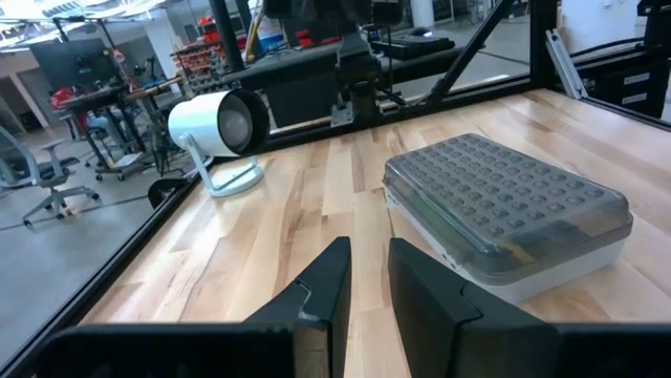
Input: Let me know the depth of the spot at x=543, y=192.
a: 14.5 centimeters b: 26.3 centimeters
Output: b
Input: the depth at the spot at x=492, y=106?
a: 135.4 centimeters b: 31.2 centimeters c: 65.0 centimeters
Output: c
Input: Which is farther away in this picture, the spot at x=557, y=146 or the spot at x=381, y=338?
a: the spot at x=381, y=338 b: the spot at x=557, y=146
Output: b
Input: What's the as-the-crow-flies distance from the spot at x=543, y=192 to the spot at x=557, y=146?
a: 15.5 centimeters b: 40.7 centimeters c: 25.1 centimeters
Output: c
